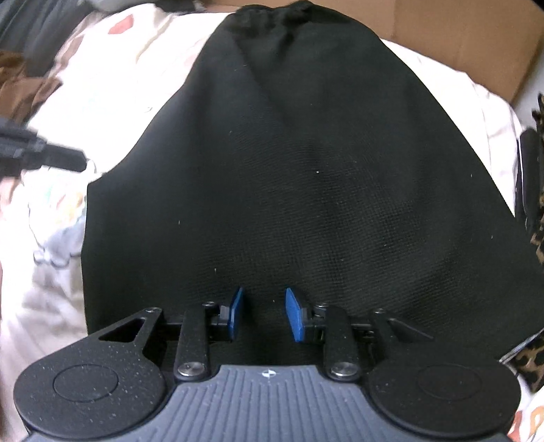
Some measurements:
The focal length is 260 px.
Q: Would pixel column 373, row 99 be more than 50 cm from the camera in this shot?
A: Nope
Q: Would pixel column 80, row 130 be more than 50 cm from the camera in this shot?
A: Nope
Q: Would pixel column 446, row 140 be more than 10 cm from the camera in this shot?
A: Yep
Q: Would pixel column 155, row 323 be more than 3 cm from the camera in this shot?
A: Yep
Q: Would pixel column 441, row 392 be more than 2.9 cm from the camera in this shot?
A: Yep
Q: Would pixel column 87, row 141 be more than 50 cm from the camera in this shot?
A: Nope
